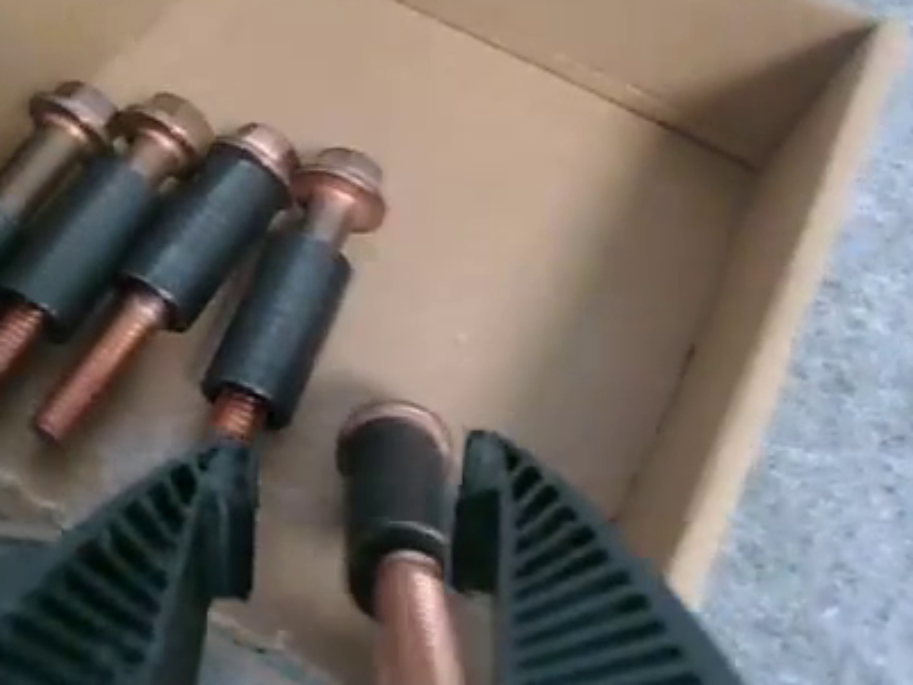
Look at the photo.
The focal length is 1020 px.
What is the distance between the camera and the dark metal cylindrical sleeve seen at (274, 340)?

The dark metal cylindrical sleeve seen at (274, 340) sits about 18.8 cm away.

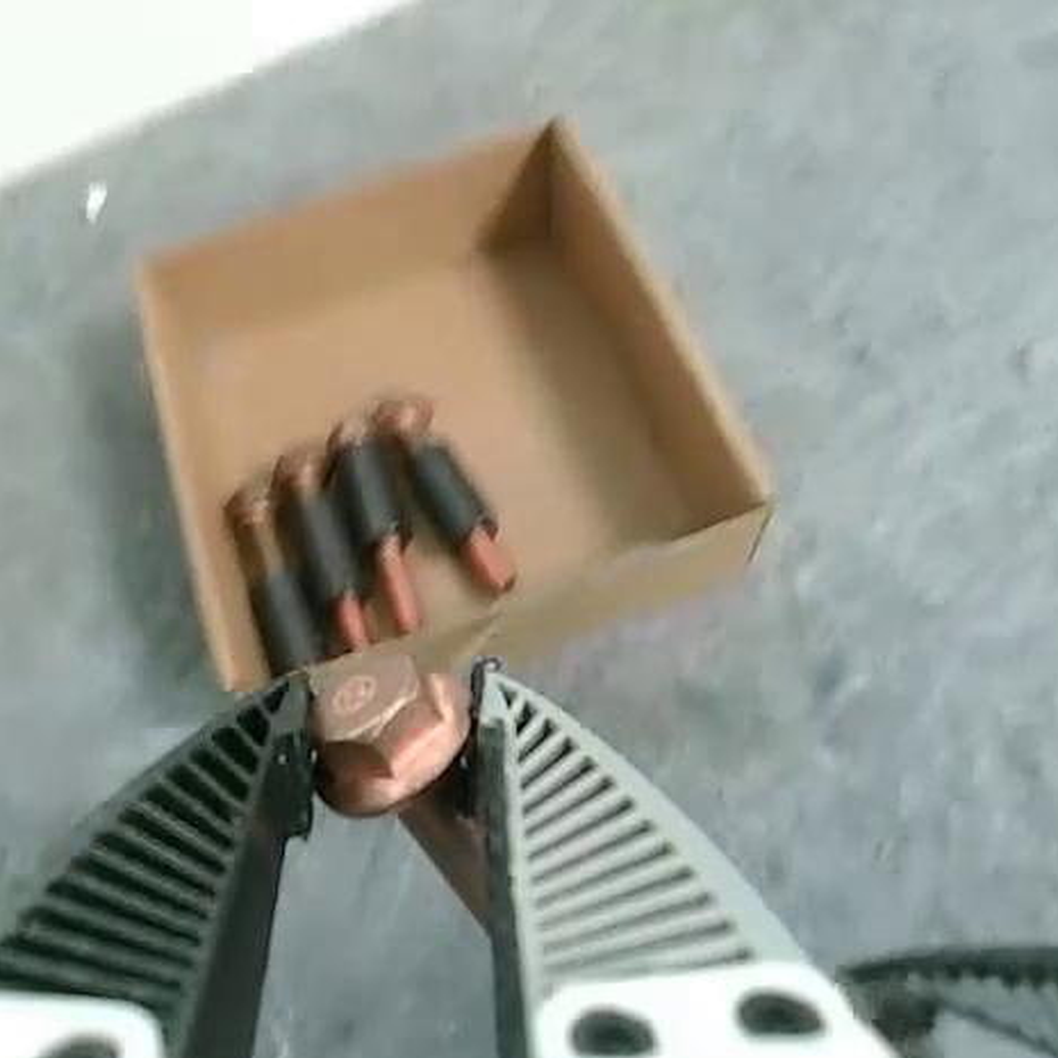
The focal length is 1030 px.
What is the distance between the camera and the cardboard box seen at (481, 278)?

The cardboard box seen at (481, 278) sits about 37.4 cm away.

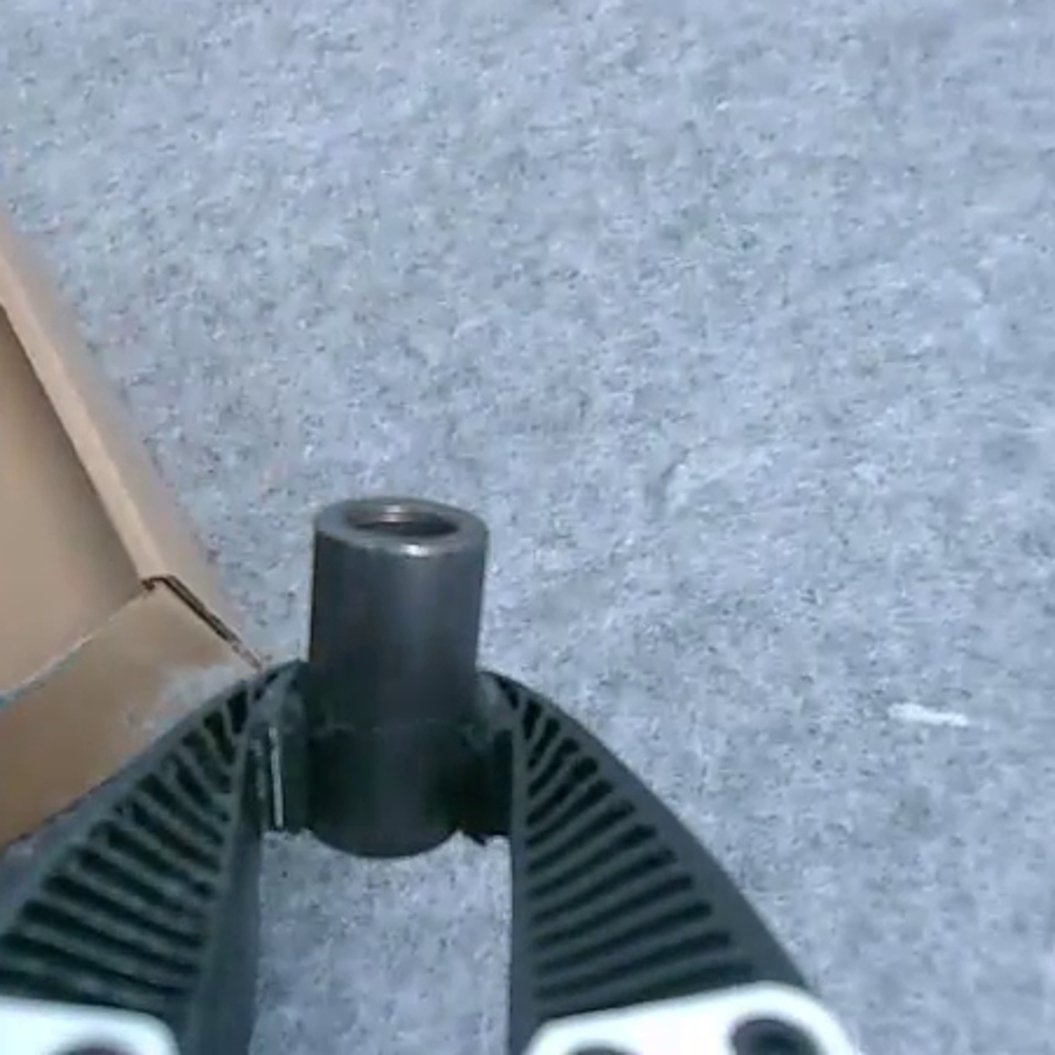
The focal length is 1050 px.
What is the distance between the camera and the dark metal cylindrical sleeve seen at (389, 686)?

The dark metal cylindrical sleeve seen at (389, 686) sits about 10.9 cm away.

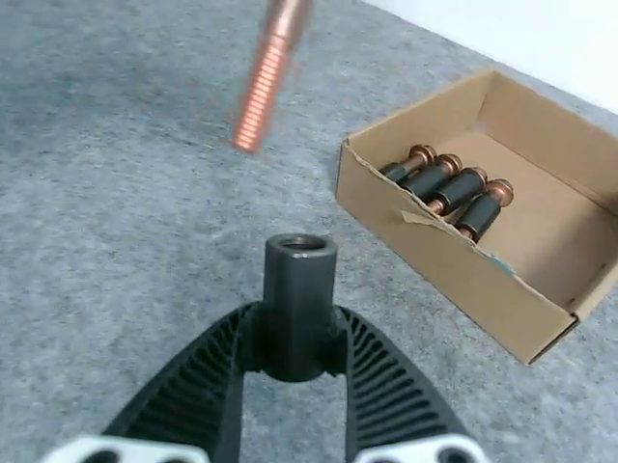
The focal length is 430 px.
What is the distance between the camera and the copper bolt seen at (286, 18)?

The copper bolt seen at (286, 18) sits about 11.3 cm away.

